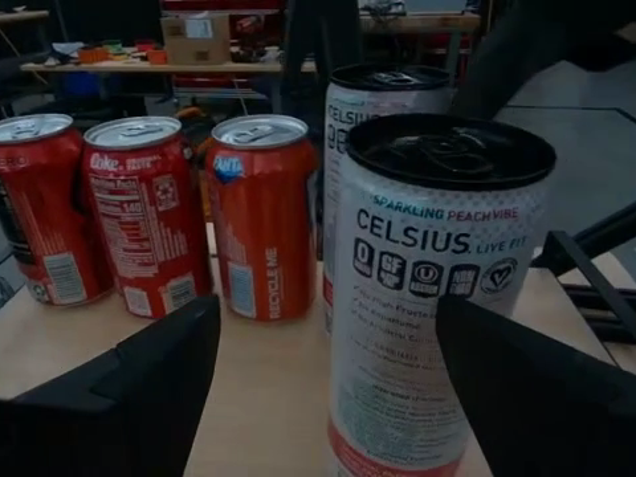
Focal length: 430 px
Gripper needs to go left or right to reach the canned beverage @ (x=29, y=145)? left
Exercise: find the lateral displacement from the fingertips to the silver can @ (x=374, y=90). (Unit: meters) 0.024 right
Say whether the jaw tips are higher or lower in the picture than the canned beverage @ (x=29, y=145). lower
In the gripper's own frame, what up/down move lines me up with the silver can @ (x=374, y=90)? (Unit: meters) 0.054 up
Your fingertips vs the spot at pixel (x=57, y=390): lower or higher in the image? higher
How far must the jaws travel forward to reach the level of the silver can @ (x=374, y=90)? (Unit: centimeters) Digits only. 9.7
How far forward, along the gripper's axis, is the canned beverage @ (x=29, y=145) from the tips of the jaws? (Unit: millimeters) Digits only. 151
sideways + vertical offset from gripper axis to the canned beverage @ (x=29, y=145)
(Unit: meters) 0.162 left, 0.024 up
